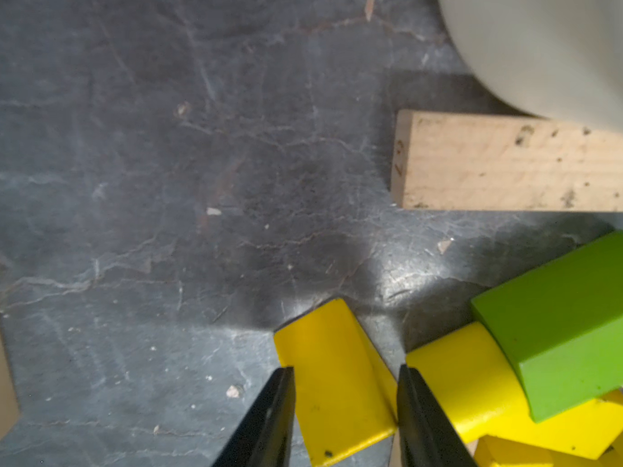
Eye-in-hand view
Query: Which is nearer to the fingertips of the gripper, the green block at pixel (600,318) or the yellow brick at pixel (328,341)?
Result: yellow brick
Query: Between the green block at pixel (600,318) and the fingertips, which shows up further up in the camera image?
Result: the green block at pixel (600,318)
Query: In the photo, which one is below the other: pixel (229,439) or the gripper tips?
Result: pixel (229,439)
